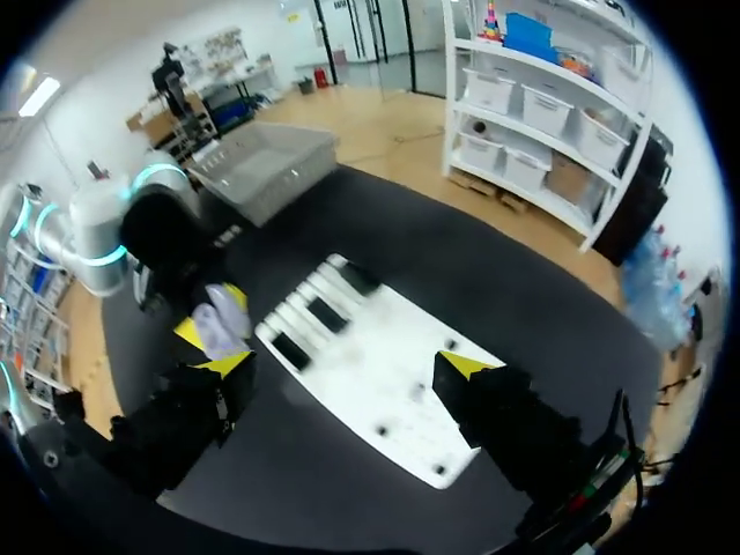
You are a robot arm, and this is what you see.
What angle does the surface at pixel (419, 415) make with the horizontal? 0°
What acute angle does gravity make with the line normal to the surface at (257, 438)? 0°
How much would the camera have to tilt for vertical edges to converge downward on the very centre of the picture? 31°
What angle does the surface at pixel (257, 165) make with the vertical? 89°
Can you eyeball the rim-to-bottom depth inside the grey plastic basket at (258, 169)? 7.3 centimeters
